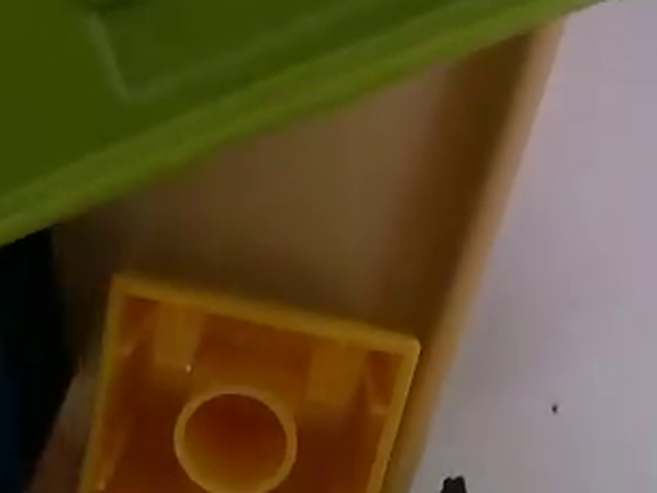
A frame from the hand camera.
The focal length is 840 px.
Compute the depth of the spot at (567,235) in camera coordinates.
roughly 11.0 centimetres
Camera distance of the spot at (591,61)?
roughly 10.5 centimetres
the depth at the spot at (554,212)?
roughly 10.9 centimetres
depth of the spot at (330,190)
roughly 10.5 centimetres
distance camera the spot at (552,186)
roughly 10.9 centimetres
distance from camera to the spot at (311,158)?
roughly 10.4 centimetres
